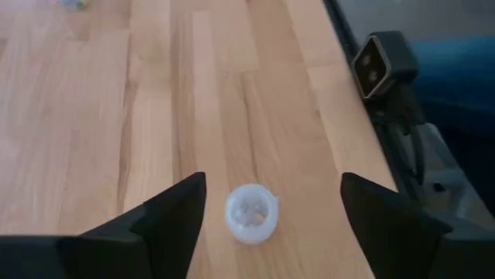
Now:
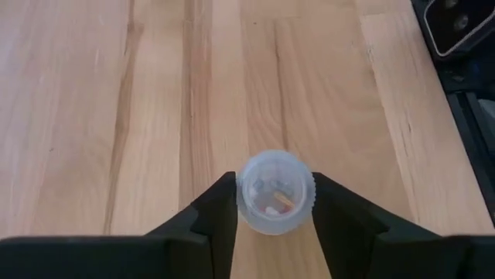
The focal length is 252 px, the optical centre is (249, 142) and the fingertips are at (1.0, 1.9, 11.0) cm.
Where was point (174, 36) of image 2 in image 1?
[164, 92]
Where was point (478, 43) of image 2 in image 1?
[386, 90]
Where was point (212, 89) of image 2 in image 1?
[196, 132]
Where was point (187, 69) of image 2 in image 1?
[176, 117]
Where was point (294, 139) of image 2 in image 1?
[262, 168]
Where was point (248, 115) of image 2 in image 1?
[226, 152]
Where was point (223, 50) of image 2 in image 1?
[204, 100]
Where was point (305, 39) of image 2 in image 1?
[266, 88]
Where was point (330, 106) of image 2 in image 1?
[288, 140]
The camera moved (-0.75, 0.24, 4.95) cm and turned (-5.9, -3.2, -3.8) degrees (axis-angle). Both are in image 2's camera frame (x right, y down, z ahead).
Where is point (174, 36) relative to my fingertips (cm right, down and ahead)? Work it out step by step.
Same point in image 1: (164, 92)
Lens distortion: small
Without the rotation = (164, 92) rotated by (5.9, 3.2, 3.8) degrees = (182, 60)
Shift in y = 60 - 36 = 24 px
Pixels from centre = 60 - 142 = -82 px
Depth = (focal length * move down - pixels from centre * move ahead) / shift = (252 * 0.24 - (-82) * 4.95) / 24 = (60.48 - (-405.9)) / 24 = 466.38 / 24 = 19.4 cm
Right of the camera = (x - centre x) * depth / focal length = (174 - 249) * 19.4 / 252 = -5.8 cm
Down from the camera = (y - centre y) * depth / focal length = (36 - 142) * 19.4 / 252 = -8.2 cm
From the fingertips = (right, down, depth) - fingertips = (-5.8, -8.2, 19.4) - (1.0, 1.9, 11.0) = (-6.8, -10.1, 8.4) cm
Between the fingers? no
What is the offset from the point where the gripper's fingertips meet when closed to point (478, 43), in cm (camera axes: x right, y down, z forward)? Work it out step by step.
Same point in image 1: (386, 90)
Lens distortion: small
Without the rotation = (386, 90) rotated by (5.9, 3.2, 3.8) degrees = (413, 70)
Shift in x = 413 - 478 = -65 px
Pixels from centre = 413 - 249 = 164 px
Depth = (focal length * move right - pixels from centre * move ahead) / shift = (252 * (-0.75) - 164 * 4.95) / (-65) = (-189 - 811.8) / (-65) = -1000.8 / (-65) = 15.4 cm
Right of the camera ~ 14.2 cm
Down from the camera ~ -6.1 cm
From the fingertips = (right, down, depth) - fingertips = (14.2, -6.1, 15.4) - (1.0, 1.9, 11.0) = (13.2, -8.0, 4.4) cm
Between the fingers? no
